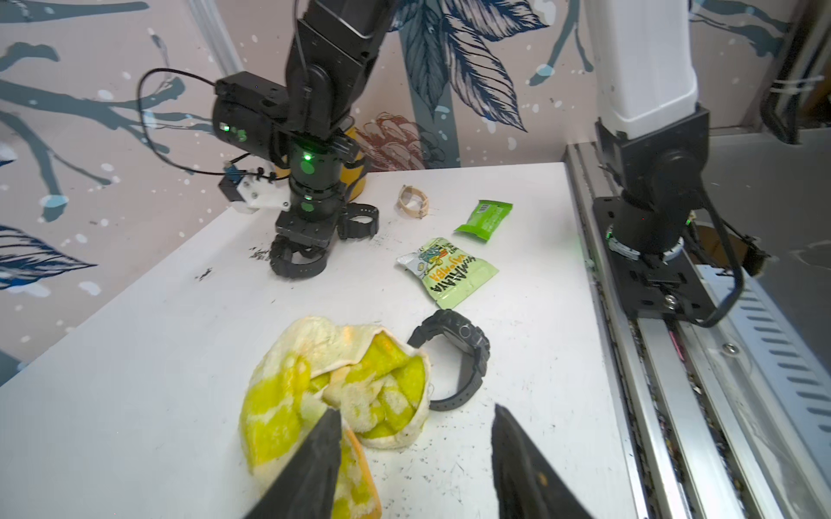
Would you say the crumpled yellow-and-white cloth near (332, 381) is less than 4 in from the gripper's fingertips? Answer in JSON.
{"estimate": false}
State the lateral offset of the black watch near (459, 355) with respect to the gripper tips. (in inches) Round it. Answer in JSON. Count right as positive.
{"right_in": 2}
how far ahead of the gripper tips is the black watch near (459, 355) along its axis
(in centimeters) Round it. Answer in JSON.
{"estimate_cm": 15}
